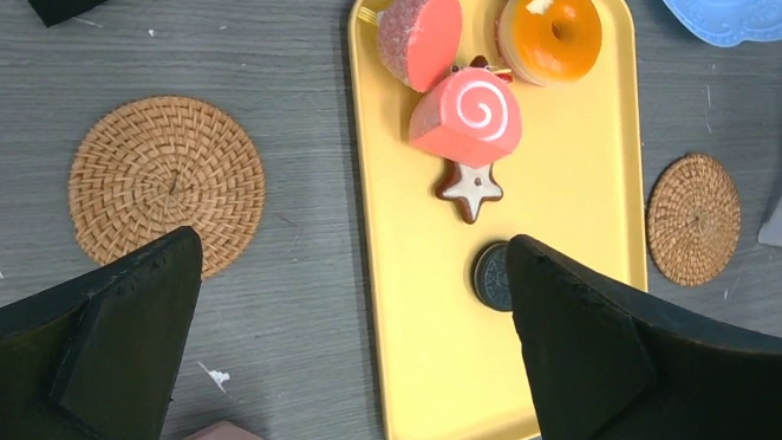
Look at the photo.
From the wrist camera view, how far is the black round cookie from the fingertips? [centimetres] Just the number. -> 20.4
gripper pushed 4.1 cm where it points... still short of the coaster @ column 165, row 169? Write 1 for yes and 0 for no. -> 1
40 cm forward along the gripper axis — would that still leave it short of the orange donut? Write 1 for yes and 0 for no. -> 0
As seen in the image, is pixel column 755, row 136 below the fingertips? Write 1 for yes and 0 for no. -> 0
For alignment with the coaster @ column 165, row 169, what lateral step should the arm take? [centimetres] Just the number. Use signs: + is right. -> -9.7
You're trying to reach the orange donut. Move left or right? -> right
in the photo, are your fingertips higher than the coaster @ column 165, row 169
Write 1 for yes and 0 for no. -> 0
